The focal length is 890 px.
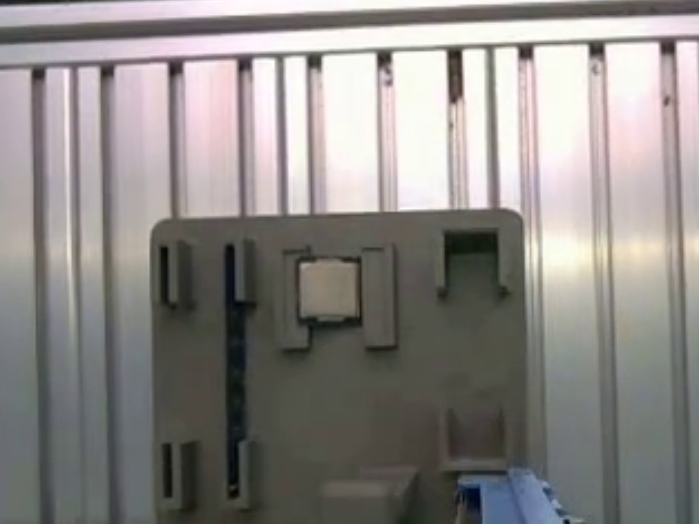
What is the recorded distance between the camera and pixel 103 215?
53.6 centimetres

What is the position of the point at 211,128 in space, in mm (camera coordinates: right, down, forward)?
(-77, -75, 532)

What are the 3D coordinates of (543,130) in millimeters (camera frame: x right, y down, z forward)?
(110, -74, 501)

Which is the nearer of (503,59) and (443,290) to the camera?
(443,290)

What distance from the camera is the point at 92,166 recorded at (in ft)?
1.77

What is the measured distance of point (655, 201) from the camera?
0.48 meters

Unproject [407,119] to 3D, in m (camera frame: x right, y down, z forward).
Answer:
(0.034, -0.080, 0.514)

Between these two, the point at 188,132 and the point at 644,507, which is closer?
the point at 644,507

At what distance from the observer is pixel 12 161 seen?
1.795ft

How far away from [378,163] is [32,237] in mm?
204

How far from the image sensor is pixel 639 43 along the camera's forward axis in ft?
1.64

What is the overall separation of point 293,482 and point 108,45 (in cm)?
27.3

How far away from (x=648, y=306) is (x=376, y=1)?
0.761 ft

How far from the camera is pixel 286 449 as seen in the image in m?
0.49

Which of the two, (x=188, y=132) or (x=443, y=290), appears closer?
(x=443, y=290)

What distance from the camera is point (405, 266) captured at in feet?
1.62

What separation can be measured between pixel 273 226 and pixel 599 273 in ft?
0.60

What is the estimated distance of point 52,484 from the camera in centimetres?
51.8

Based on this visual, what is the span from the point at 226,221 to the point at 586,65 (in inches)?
8.67

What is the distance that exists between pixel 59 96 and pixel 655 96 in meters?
0.34

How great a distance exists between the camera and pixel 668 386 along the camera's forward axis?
1.541 ft
